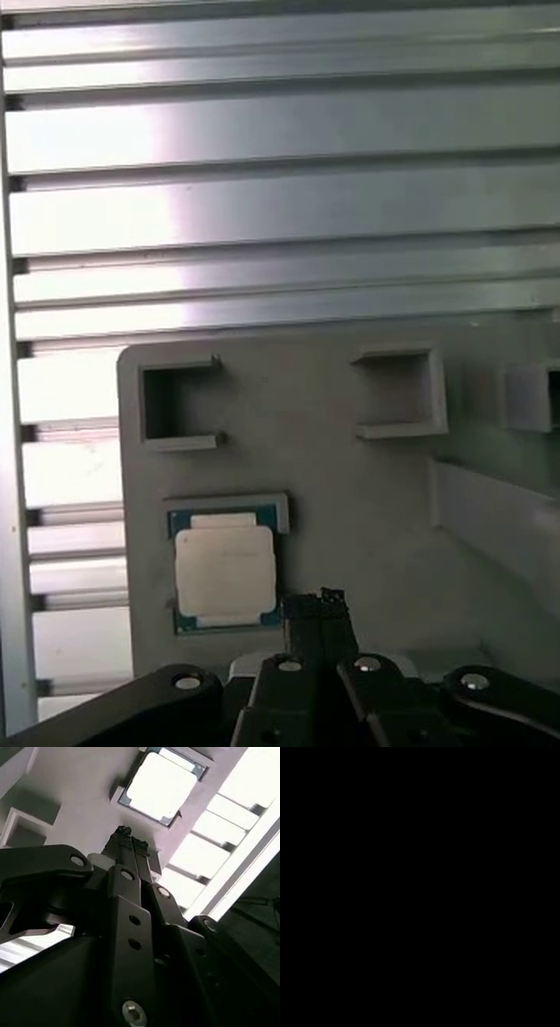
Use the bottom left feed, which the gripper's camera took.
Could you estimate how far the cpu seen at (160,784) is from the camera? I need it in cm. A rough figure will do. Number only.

25

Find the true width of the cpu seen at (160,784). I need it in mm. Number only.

44

